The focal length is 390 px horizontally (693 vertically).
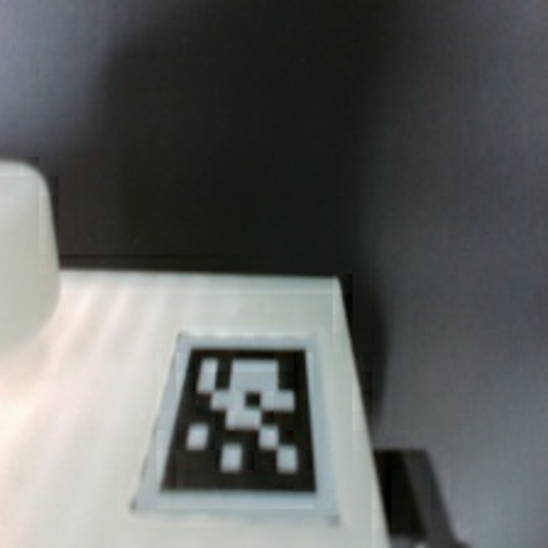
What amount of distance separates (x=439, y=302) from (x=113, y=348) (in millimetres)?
64

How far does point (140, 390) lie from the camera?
0.197 feet

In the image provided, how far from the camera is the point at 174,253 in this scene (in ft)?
0.260

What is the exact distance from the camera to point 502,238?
7.8cm

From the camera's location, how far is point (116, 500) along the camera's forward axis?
48 mm

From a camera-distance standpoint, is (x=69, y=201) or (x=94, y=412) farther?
(x=69, y=201)

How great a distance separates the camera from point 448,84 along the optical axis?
7.2 centimetres

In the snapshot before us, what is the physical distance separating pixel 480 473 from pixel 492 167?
4.2cm

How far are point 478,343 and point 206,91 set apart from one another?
0.210 ft

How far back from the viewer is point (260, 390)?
6.1 centimetres

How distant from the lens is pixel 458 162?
0.075m

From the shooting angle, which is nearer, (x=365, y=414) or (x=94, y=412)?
(x=94, y=412)

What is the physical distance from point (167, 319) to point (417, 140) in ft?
0.166

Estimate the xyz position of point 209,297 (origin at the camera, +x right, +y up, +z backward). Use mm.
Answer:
(-14, -3, -76)

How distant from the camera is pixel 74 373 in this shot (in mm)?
62

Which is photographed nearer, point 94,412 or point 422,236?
point 94,412

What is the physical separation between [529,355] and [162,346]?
0.077 metres

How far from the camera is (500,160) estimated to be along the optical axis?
0.245 ft

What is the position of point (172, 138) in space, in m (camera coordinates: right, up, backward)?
(-0.020, 0.014, -0.074)

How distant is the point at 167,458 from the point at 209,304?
0.080 feet

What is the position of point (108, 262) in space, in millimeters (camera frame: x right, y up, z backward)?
(-35, 1, -80)
